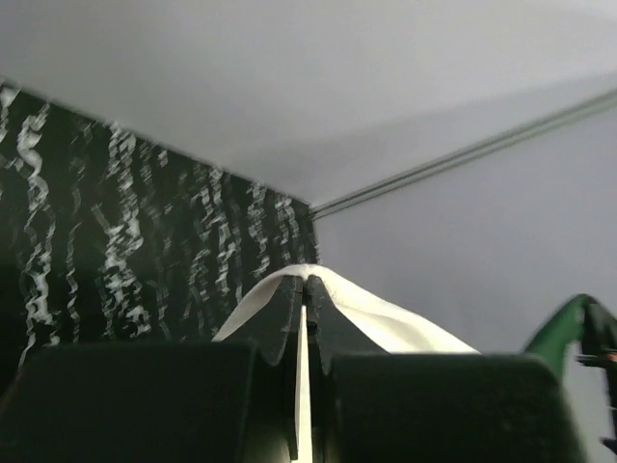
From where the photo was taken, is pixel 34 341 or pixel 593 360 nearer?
pixel 34 341

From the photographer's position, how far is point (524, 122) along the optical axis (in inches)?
33.57

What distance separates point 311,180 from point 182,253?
41.6 cm

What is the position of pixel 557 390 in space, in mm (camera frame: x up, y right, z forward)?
(-13, 21, 31)

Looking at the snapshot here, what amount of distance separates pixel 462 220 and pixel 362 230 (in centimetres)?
27.6

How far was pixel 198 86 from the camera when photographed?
0.579 meters

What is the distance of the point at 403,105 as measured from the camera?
71.1cm

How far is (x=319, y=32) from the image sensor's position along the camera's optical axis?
0.512 metres

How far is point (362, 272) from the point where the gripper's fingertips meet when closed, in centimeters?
93.8

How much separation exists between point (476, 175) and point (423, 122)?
25.3 centimetres

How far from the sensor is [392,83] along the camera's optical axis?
0.643 metres

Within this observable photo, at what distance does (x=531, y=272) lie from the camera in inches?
33.36

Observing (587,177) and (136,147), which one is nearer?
(136,147)

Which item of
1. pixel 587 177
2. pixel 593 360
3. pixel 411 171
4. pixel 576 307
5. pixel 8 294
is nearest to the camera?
pixel 8 294

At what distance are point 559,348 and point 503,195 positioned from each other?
44.4 cm

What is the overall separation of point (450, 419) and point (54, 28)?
1.933ft

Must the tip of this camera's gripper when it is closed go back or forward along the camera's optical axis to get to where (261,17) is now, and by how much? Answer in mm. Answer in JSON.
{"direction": "forward", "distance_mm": 328}

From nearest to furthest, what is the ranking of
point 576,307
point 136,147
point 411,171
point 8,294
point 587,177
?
point 8,294
point 576,307
point 136,147
point 587,177
point 411,171

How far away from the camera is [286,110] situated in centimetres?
67.2

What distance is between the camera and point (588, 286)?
0.790 m

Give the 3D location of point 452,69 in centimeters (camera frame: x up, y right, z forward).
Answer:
(28.1, 24.3, 63.4)

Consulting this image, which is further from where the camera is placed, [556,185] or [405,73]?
[556,185]

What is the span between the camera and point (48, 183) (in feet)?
1.689

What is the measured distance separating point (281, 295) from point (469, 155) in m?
0.947

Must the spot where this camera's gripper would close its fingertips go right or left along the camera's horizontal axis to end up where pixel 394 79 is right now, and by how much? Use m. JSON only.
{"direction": "right", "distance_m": 0.146}

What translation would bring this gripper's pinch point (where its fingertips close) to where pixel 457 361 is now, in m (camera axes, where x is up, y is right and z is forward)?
(0.008, 0.015, -0.117)

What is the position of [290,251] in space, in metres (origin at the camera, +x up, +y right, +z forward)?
(-0.042, -0.049, 0.967)
